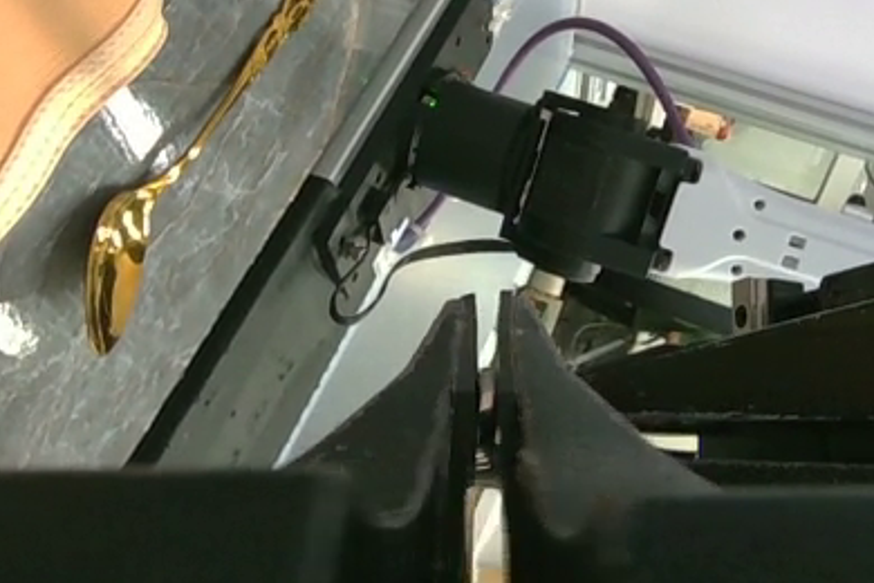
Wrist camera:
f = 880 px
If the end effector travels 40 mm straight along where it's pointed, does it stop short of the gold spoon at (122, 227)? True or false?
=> True
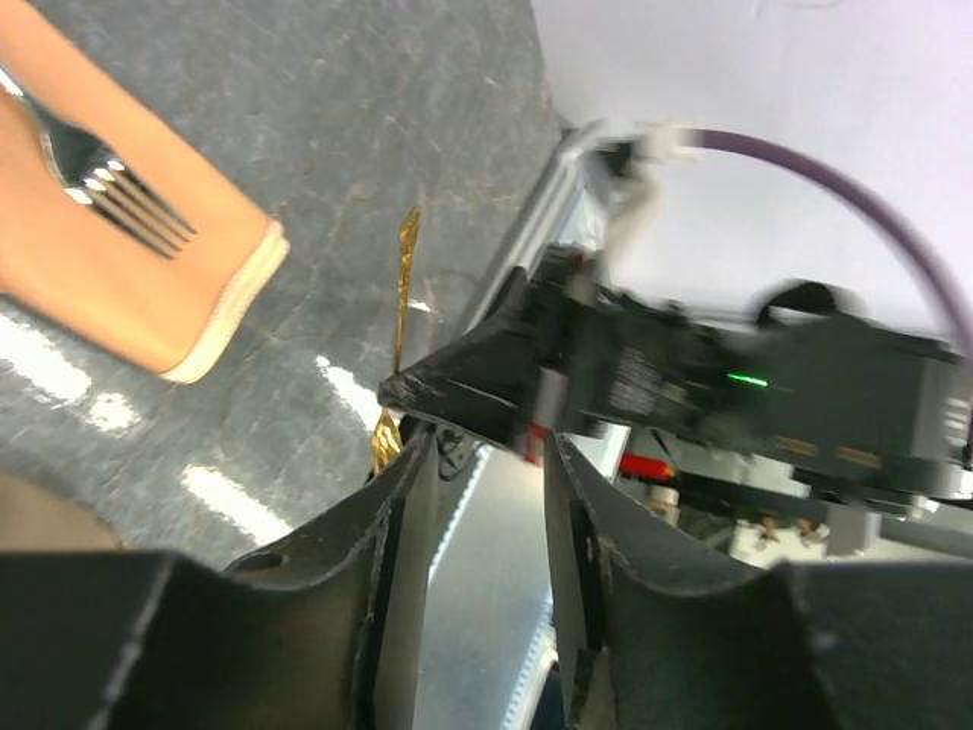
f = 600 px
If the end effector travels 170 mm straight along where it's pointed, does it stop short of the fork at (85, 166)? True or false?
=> False
